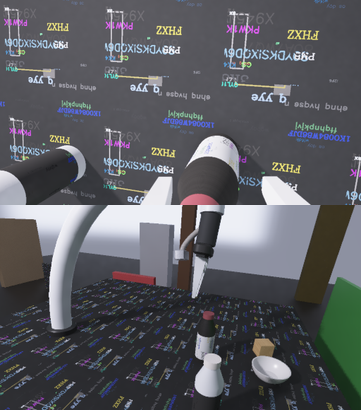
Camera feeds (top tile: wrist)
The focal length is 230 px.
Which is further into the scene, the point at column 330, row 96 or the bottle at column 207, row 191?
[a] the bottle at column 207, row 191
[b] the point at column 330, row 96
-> b
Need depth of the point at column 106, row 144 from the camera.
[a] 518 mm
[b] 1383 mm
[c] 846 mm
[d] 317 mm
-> d
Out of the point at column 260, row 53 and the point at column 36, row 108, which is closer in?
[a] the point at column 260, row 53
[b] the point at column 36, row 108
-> a
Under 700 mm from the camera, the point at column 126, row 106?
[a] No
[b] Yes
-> b
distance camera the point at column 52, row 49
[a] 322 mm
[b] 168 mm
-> a
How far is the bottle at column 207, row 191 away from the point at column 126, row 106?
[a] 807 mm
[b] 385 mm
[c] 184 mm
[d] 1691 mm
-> c
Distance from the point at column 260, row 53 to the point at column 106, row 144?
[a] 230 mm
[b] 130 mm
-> a
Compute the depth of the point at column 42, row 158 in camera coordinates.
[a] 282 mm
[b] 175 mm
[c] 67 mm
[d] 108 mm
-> a
